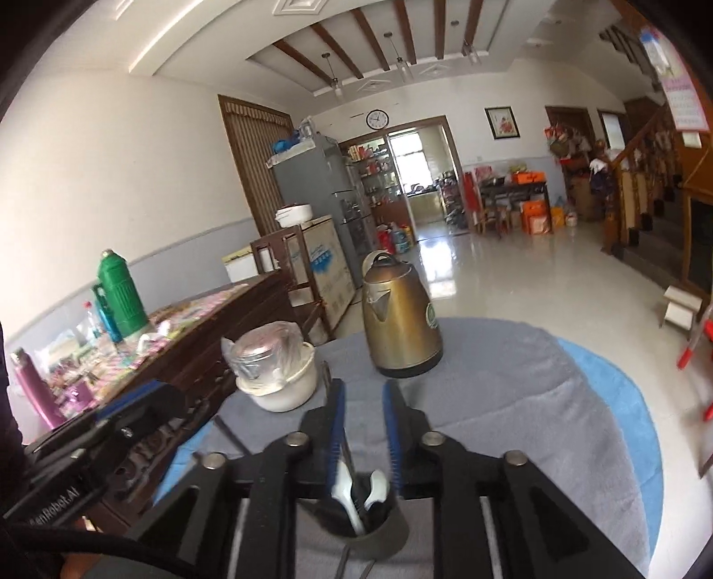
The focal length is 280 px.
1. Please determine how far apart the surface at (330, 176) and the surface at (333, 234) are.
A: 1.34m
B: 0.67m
B: 0.67m
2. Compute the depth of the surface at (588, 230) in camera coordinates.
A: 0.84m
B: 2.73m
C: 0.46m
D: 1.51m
B: 2.73m
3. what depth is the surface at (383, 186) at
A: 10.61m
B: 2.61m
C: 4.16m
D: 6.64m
C: 4.16m
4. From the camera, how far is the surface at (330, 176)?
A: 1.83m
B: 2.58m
B: 2.58m
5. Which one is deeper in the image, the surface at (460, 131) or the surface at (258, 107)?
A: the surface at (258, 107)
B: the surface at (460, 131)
B: the surface at (460, 131)
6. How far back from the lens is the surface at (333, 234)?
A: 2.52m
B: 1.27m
A: 2.52m
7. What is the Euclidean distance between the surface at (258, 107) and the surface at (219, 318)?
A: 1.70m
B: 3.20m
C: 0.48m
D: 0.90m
B: 3.20m
